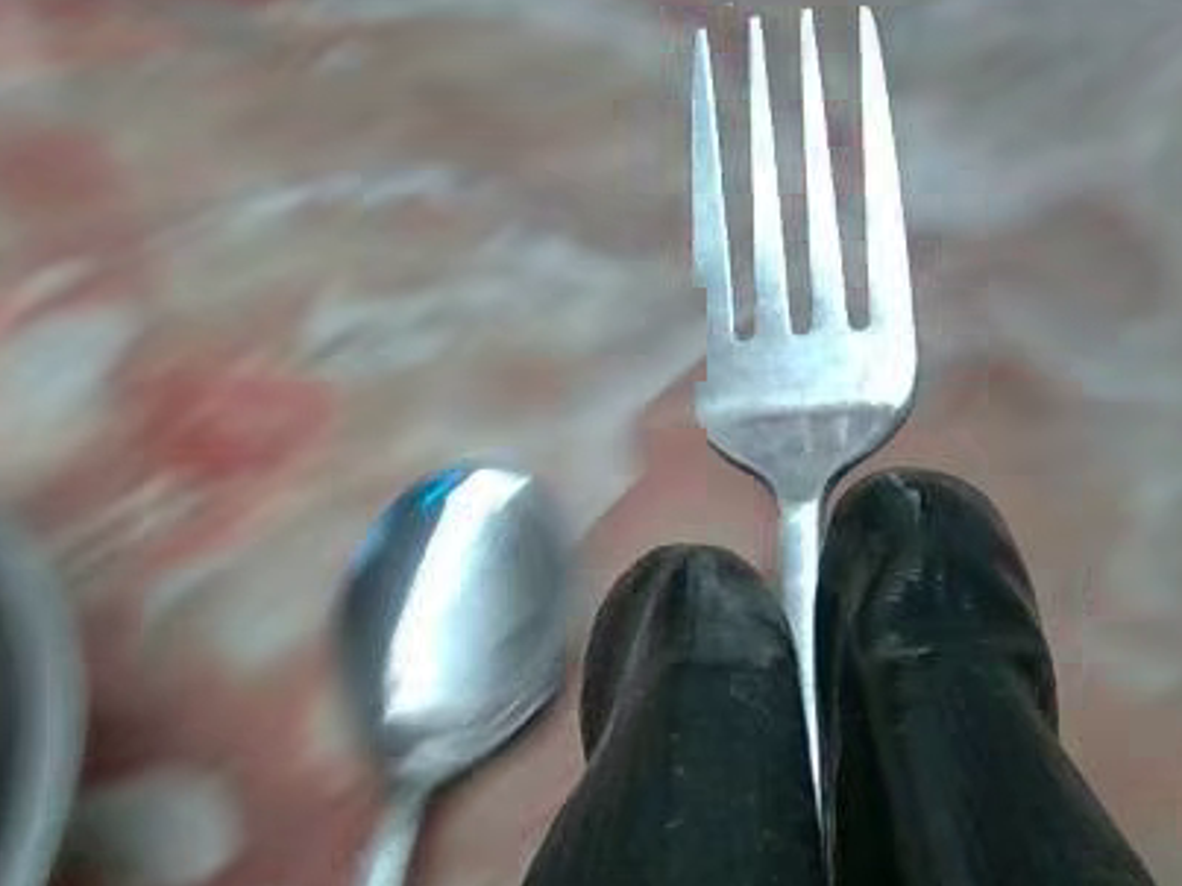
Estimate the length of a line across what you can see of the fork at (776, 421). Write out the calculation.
Real span ~ 2.0 cm
Edges: (702, 423), (901, 419)
Span in the image = sqrt((901 - 702)**2 + (423 - 419)**2) = 199 px
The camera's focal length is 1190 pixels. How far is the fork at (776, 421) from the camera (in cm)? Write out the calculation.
Depth = focal length * real span / span in the image = 1190 * 2.0 / 199 = 12.0 cm
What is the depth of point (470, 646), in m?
0.189
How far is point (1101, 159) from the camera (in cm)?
35.4
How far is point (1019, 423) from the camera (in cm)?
26.1
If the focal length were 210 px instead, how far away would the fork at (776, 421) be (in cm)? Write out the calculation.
Depth = focal length * real span / span in the image = 210 * 2.0 / 199 = 2.1 cm
